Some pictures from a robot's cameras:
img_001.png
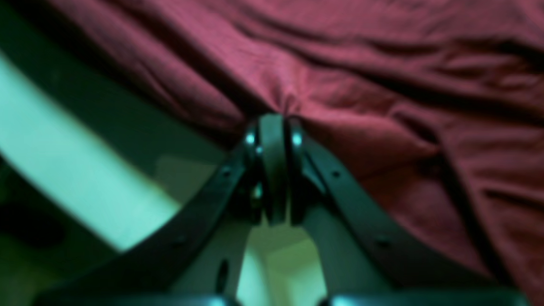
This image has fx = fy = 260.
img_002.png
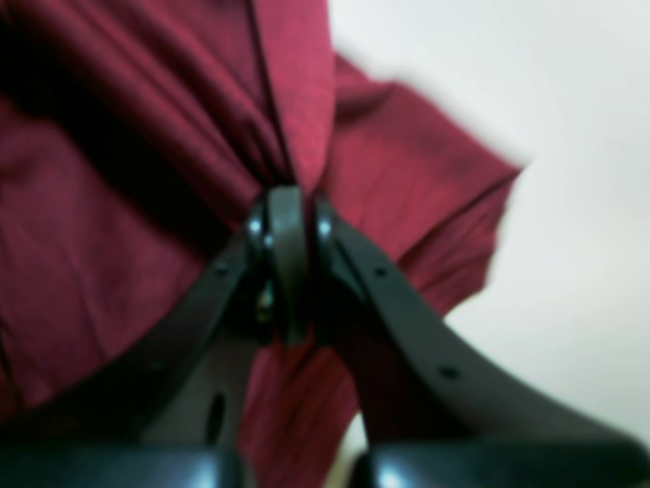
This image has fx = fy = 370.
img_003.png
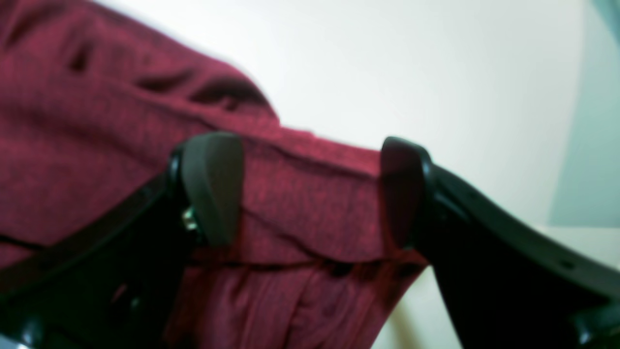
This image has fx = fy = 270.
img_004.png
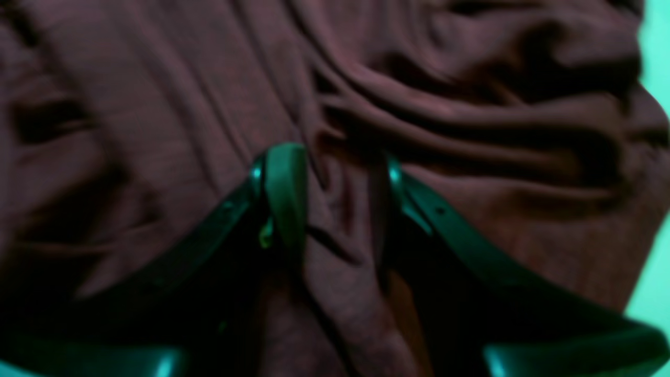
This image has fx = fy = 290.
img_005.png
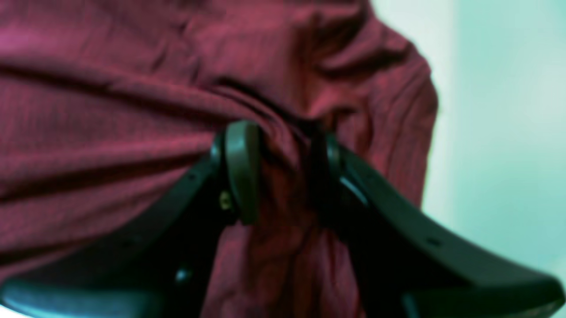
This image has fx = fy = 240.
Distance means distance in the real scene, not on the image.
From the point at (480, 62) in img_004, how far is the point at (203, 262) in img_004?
Going straight from the point at (480, 62) in img_004 to the point at (203, 262) in img_004 covers 133mm.
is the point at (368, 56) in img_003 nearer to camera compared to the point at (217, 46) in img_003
No.
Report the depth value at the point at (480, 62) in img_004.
The point at (480, 62) in img_004 appears at a camera distance of 126mm.
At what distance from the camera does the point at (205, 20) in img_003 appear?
The estimated depth of the point at (205, 20) in img_003 from the camera is 138mm.
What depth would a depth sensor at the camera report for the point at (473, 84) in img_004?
The distance between the lens and the point at (473, 84) in img_004 is 125mm.
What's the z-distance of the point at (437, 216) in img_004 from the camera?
From the lens, the point at (437, 216) in img_004 is about 76mm away.
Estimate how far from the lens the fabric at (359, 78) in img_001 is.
The z-distance from the camera to the fabric at (359, 78) in img_001 is 207mm.
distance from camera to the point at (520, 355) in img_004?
The range from the camera to the point at (520, 355) in img_004 is 40mm.
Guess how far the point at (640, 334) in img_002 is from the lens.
By my estimate, the point at (640, 334) in img_002 is 210mm from the camera.
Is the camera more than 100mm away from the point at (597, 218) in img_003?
Yes.
